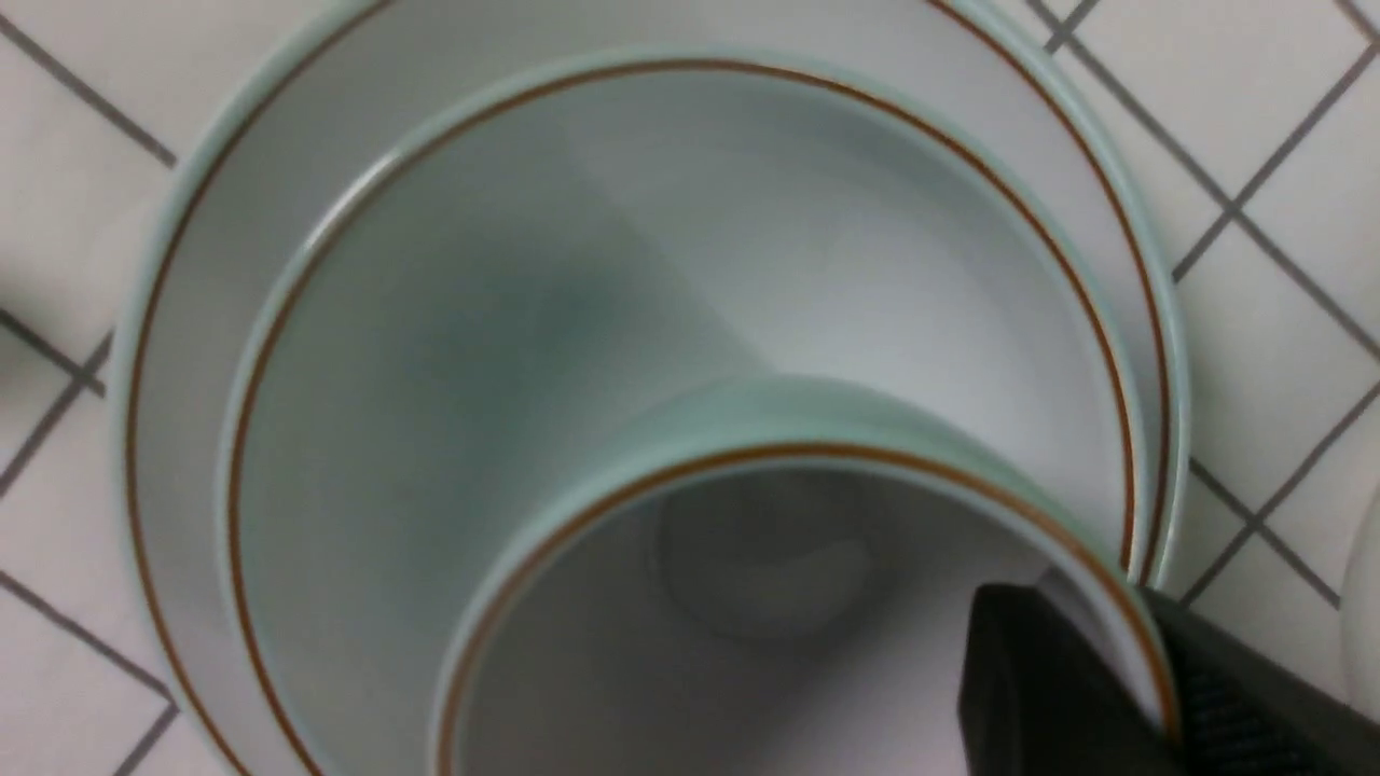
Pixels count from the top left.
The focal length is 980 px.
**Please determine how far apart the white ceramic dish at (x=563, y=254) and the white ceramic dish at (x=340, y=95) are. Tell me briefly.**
Just about 1.7 inches.

